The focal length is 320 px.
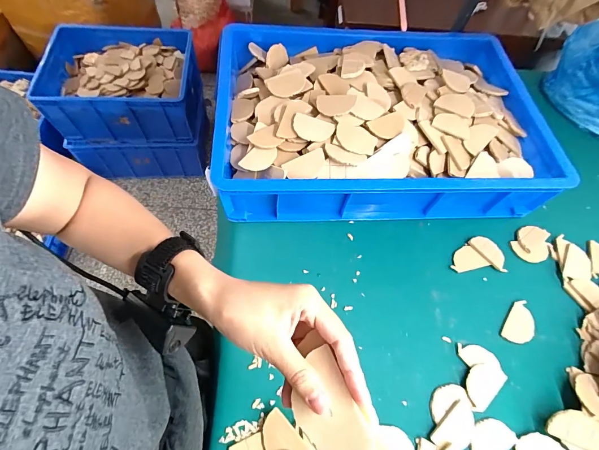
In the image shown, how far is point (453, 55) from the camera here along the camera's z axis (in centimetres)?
72.7

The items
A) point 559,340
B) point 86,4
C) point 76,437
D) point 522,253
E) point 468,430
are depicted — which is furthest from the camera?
point 86,4

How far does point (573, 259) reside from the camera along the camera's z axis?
0.586 meters

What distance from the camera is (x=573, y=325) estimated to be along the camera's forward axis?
21.03 inches

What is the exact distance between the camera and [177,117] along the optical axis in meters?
1.220

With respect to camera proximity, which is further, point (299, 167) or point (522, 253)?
point (522, 253)

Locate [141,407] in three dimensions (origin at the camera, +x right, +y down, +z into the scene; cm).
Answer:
(-12.2, 14.1, 24.6)

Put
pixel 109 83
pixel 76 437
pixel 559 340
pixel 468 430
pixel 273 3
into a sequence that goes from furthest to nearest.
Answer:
pixel 273 3
pixel 109 83
pixel 559 340
pixel 468 430
pixel 76 437

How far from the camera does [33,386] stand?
6.10 inches

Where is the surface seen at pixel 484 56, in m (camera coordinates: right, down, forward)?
(0.413, -0.375, 0.711)

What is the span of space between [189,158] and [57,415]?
1.356 metres

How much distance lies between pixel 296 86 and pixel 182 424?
52.8cm

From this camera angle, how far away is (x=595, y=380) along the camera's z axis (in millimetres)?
478

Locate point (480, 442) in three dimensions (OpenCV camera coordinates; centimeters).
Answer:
(25.3, 30.3, 44.4)

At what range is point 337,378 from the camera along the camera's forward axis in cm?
22.3

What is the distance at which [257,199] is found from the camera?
563 millimetres

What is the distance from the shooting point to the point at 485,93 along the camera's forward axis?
0.654 meters

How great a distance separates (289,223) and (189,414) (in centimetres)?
33.2

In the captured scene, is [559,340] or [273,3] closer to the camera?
[559,340]

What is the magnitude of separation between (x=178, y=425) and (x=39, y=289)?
0.229 meters

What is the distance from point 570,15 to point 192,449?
2.620 ft

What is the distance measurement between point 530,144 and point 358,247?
0.389 metres

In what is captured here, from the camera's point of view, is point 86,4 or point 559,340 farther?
point 86,4
